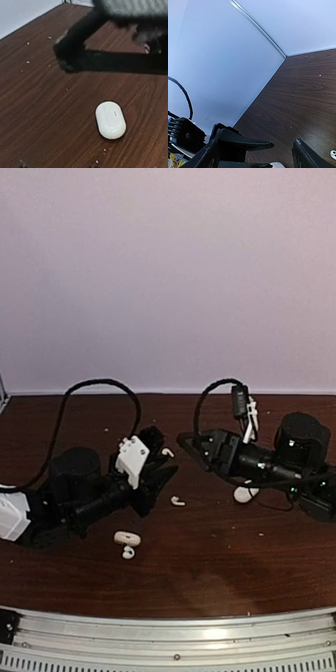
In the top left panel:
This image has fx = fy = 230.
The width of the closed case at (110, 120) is 4.0 cm.
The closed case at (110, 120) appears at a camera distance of 32.2 cm.
